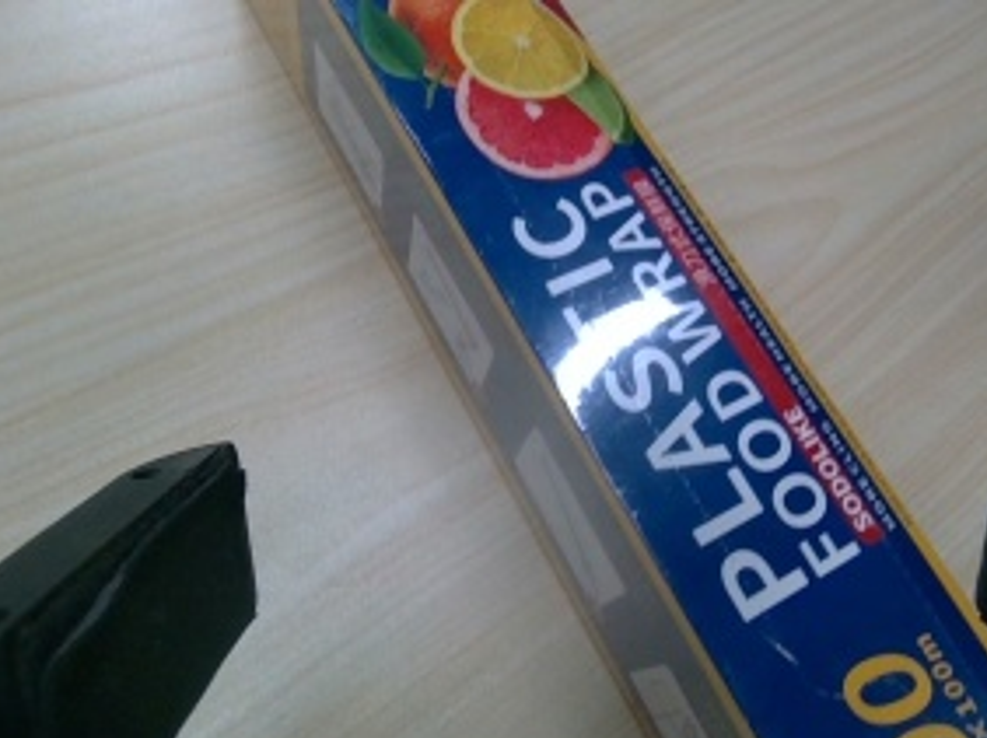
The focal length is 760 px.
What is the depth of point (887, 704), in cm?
12.3
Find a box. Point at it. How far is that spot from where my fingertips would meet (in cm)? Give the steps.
Where the fingertips would meet: pixel (604, 470), depth ≈ 11.4 cm
Box: pixel (841, 718), depth ≈ 12.1 cm
Forward = object depth - fingertip depth = 12.1 - 11.4 = 0.7 cm
Right of the fingertips ≈ 3.9 cm
Down from the fingertips ≈ 4.0 cm
Total distance = √(forward² + right² + down²) = √(0.7² + 3.9² + 4.0²) = 5.6 cm
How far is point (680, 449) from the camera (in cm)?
13.2
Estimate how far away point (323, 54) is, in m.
0.173
